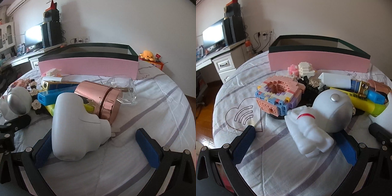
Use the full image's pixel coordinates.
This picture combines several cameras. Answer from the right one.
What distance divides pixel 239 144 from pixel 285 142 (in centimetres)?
4.9

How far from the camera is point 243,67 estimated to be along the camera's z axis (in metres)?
0.236

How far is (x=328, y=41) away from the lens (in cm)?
35.1

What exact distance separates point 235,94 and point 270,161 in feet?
0.441

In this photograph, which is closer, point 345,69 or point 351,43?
point 345,69

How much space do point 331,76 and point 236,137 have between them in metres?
0.147

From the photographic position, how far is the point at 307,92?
117mm

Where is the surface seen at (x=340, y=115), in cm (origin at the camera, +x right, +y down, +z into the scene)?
(4.0, 1.5, 7.3)

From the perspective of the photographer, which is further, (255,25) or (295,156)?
(255,25)

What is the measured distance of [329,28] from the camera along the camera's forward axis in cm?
98.0

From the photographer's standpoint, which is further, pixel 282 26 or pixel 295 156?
pixel 282 26

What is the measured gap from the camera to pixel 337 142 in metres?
0.085

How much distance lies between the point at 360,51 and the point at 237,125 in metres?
0.363

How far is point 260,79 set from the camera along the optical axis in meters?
0.180

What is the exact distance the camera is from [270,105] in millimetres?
91

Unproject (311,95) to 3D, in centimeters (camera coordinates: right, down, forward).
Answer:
(2.3, -0.3, 11.8)

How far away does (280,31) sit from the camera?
1012 mm

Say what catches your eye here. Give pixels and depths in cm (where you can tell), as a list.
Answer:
- yellow bottle (363, 101): 9.7 cm
- monitor (213, 37)
- white box (334, 78): 13.1 cm
- pastel brick ring (277, 96)
- striped cloth (238, 84): 17.1 cm
